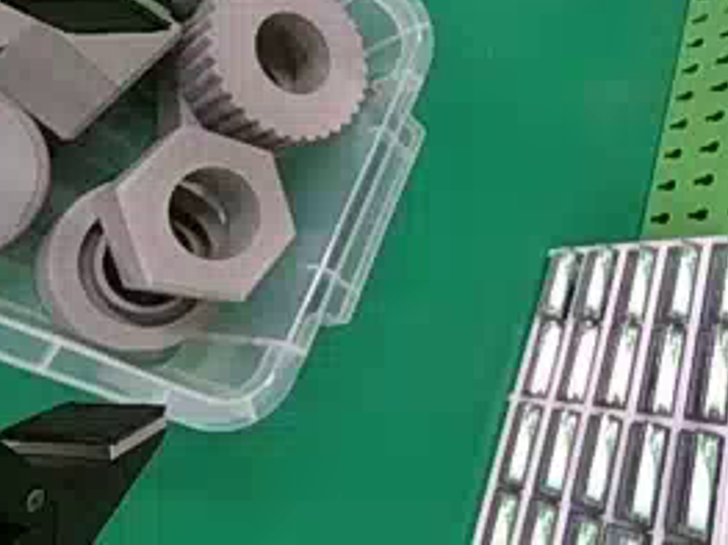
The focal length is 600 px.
Operator: For a two-finger grasp, how wide is the gray hex nut at [197, 159]? Roughly is fine.
Robot: About 9 centimetres across.
Operator: Which has more distance from the camera: the gray hex nut at [197, 159] or the gray gear at [286, 67]?
Robot: The gray gear is the more distant one.
Operator: dist the gray hex nut at [197, 159] to the gray gear at [286, 67]? Roughly is fine.
Robot: Around 11 centimetres, point to point.
